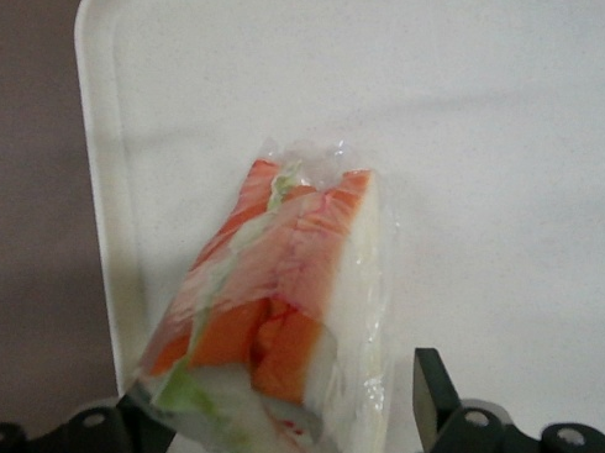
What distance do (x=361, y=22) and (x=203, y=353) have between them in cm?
15.1

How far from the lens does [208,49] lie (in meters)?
0.202

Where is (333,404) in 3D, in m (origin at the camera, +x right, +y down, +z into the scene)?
(0.008, 0.044, 0.120)

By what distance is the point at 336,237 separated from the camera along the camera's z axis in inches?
5.97

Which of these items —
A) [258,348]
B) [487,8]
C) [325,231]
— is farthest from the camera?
[487,8]

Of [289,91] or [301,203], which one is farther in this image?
[289,91]

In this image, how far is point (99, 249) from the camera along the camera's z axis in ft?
0.699

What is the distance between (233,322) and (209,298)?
0.014 meters

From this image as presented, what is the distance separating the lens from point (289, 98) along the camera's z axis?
202mm

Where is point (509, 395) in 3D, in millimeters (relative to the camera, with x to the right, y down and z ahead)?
(92, 76, 209)

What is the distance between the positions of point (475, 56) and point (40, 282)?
0.211m

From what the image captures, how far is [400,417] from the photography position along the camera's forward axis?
0.211 meters

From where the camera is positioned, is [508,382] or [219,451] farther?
[508,382]

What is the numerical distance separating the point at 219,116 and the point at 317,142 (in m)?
0.043

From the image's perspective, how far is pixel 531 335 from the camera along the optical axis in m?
0.206

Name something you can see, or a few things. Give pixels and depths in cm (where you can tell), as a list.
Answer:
- tray (534, 93)
- sandwich (274, 304): 12.3 cm

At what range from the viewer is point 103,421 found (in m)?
0.115

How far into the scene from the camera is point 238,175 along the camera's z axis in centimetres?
20.5
